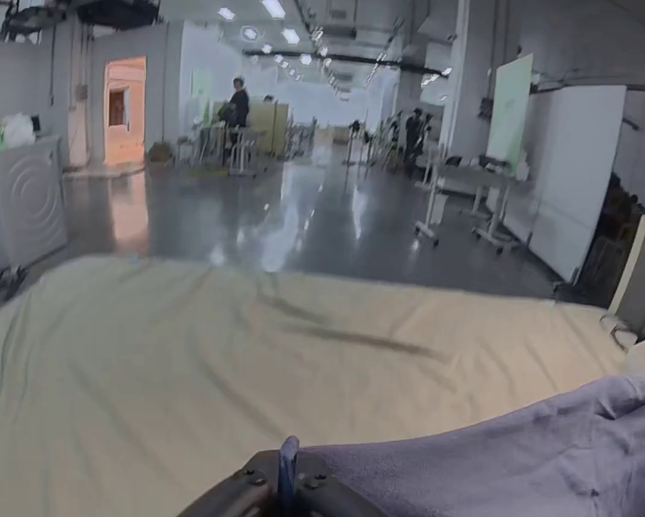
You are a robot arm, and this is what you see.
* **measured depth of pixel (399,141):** 256 in
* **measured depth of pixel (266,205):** 147 in
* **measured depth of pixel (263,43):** 256 in
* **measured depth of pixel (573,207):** 101 in
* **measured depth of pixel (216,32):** 251 in
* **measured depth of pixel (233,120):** 227 in
